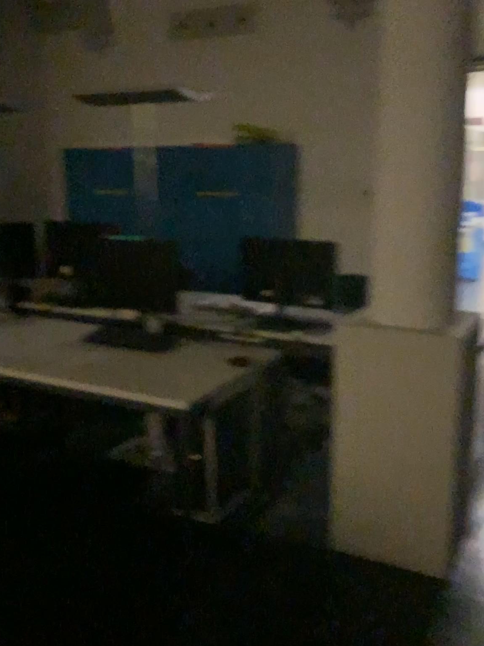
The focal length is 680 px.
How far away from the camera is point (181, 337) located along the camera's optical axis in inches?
133

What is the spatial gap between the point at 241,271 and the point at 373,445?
1313mm

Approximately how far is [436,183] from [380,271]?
1.25ft

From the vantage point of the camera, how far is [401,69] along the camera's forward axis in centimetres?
241

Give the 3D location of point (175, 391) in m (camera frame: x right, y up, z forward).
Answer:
(-0.26, -0.26, 2.61)

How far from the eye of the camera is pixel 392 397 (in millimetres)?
2590

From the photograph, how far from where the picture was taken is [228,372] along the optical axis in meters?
2.84

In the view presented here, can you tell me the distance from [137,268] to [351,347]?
1.16 meters

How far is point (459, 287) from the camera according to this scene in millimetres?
2561

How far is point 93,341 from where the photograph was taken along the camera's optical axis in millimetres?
3248

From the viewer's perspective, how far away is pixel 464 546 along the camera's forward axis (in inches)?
109

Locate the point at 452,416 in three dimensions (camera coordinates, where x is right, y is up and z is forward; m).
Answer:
(0.78, -0.34, 2.52)

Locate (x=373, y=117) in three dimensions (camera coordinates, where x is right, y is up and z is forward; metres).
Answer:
(0.48, 0.75, 2.48)

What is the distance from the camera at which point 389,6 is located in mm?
2369

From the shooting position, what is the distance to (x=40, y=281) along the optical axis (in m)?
4.40

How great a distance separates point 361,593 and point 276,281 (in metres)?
1.58
